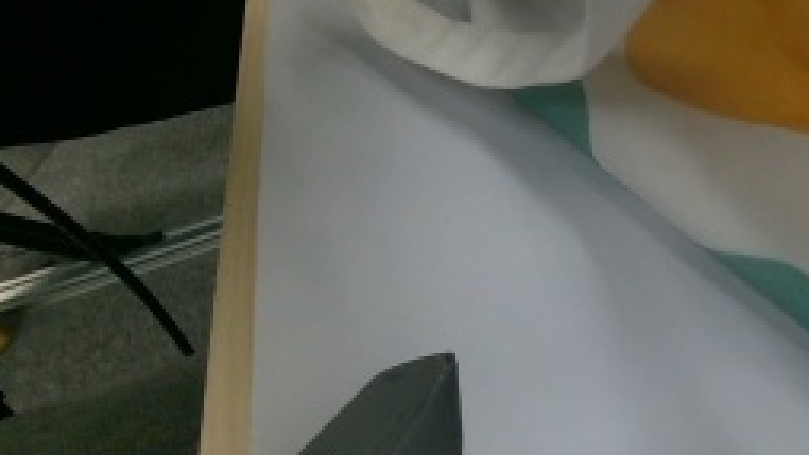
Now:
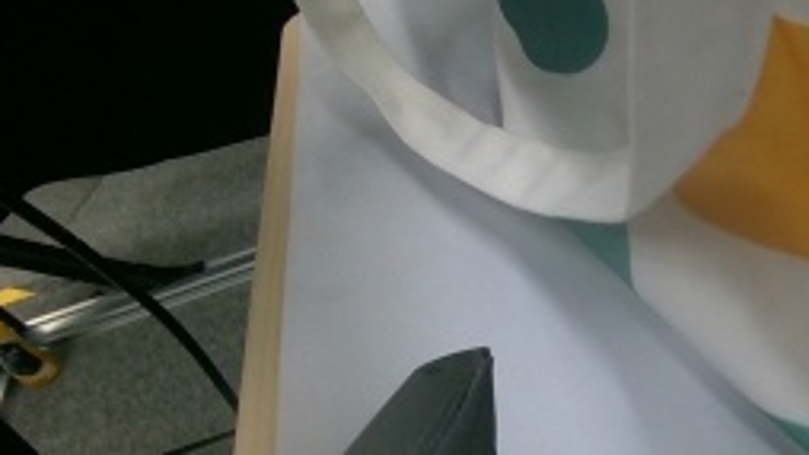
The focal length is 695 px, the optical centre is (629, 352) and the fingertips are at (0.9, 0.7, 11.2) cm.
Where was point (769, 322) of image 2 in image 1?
[717, 178]
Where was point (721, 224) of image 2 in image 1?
[671, 94]
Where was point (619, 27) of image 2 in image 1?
out of view
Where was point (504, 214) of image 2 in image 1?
[474, 104]
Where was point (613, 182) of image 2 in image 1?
[573, 50]
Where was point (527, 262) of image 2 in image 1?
[497, 149]
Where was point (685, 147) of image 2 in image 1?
[627, 10]
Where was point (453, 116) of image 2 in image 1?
[422, 14]
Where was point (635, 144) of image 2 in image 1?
[590, 18]
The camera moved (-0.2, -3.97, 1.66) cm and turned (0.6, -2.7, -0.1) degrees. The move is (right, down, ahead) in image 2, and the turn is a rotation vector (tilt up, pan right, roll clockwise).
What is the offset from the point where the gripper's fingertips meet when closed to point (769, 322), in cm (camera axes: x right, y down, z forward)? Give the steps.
In image 1: (717, 178)
Lens distortion: small
Corrected for the turn = (717, 178) rotated by (-0.6, 2.7, 0.1) degrees = (751, 185)
Disparity in y = 185 - 322 = -137 px
Pixels from centre = 185 - 352 = -167 px
Depth = (focal length * move down - pixels from centre * move ahead) / disparity = (695 * (-3.97) - (-167) * 1.66) / (-137) = (-2759.15 - (-277.22)) / (-137) = -2481.93 / (-137) = 18.1 cm
Right of the camera = (x - centre x) * depth / focal length = (769 - 629) * 18.1 / 695 = 3.6 cm
Down from the camera = (y - centre y) * depth / focal length = (322 - 352) * 18.1 / 695 = -0.8 cm
From the fingertips = (right, down, depth) - fingertips = (3.6, -0.8, 18.1) - (0.9, 0.7, 11.2) = (2.7, -1.5, 6.9) cm
Between the fingers? no
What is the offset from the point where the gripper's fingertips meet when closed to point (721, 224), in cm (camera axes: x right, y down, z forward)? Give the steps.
In image 1: (671, 94)
Lens distortion: small
Corrected for the turn = (671, 94) rotated by (-0.6, 2.7, 0.1) degrees = (704, 101)
Disparity in y = 101 - 224 = -123 px
Pixels from centre = 101 - 352 = -251 px
Depth = (focal length * move down - pixels from centre * move ahead) / disparity = (695 * (-3.97) - (-251) * 1.66) / (-123) = (-2759.15 - (-416.66)) / (-123) = -2342.49 / (-123) = 19.0 cm
Right of the camera = (x - centre x) * depth / focal length = (721 - 629) * 19.0 / 695 = 2.5 cm
Down from the camera = (y - centre y) * depth / focal length = (224 - 352) * 19.0 / 695 = -3.5 cm
From the fingertips = (right, down, depth) - fingertips = (2.5, -3.5, 19.0) - (0.9, 0.7, 11.2) = (1.6, -4.2, 7.8) cm
Between the fingers? no
